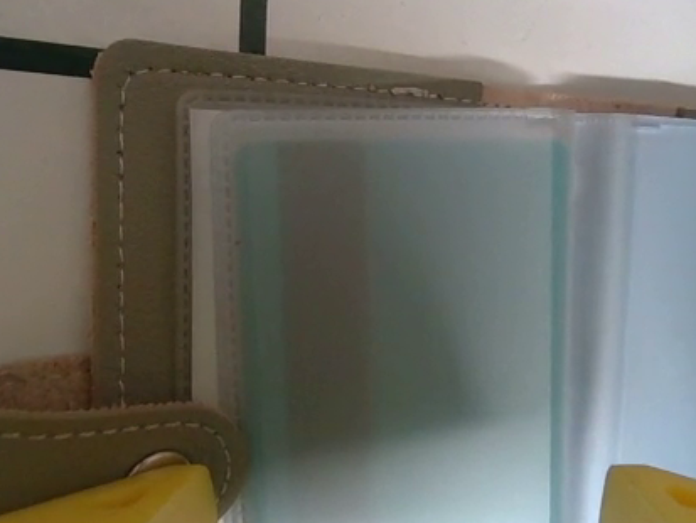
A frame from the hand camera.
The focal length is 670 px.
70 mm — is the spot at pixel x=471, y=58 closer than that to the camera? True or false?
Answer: false
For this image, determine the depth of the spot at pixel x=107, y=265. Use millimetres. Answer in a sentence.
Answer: The spot at pixel x=107, y=265 lies at roughly 90 mm from the camera.
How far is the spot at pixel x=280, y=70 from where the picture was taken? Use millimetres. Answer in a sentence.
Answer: The distance from the camera to the spot at pixel x=280, y=70 is 98 mm.
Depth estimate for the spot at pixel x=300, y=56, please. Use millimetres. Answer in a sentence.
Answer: From the lens, the spot at pixel x=300, y=56 is about 100 mm away.
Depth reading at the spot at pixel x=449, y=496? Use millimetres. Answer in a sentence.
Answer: The distance from the camera to the spot at pixel x=449, y=496 is 107 mm.
